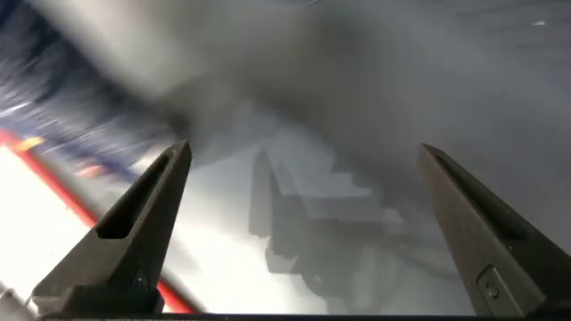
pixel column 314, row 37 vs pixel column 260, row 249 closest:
Pixel column 260, row 249
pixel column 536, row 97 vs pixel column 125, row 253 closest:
Pixel column 125, row 253
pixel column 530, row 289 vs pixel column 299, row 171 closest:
Pixel column 530, row 289
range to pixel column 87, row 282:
64 mm
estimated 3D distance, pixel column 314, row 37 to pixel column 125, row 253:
243 mm
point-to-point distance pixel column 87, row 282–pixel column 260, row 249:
154 mm
